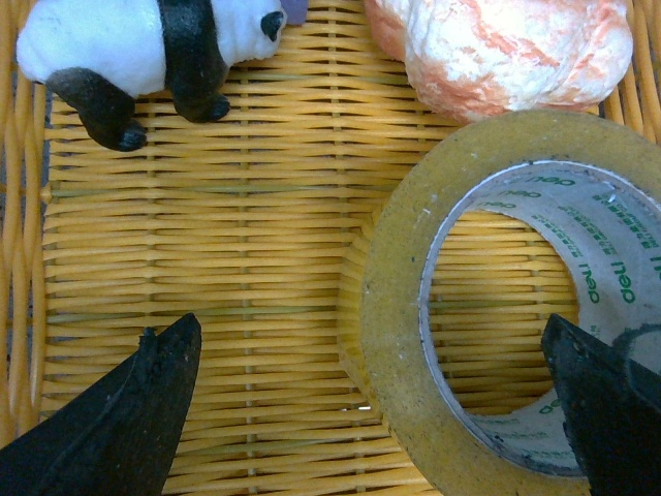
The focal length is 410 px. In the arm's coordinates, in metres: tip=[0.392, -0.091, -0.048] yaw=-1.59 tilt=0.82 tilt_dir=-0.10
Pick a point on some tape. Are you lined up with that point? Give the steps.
Tape: pixel (398, 300)
Where the gripper would land if it went straight down: (371, 329)
Error right in the picture ≈ 0.006 m
Error up in the picture ≈ 0.007 m
Picture right, in the arm's axes = (cos(yaw), sin(yaw)) = (cos(-1.59), sin(-1.59)) = (-0.019, -1.000)
Picture up, in the arm's axes = (-sin(yaw), cos(yaw)) = (1.000, -0.019)
Move = error right × picture right + error up × picture up = 0.006 × (-0.019, -1.000) + 0.007 × (1.000, -0.019) = (0.007, -0.006) m
Target = tip + move = (0.392, -0.091) + (0.007, -0.006) = (0.399, -0.097) m
Length of the move = √(0.007² + (-0.006)²) = 0.009 m
Lined up (within 0.02 m)? 0.009 < 0.02, so yes
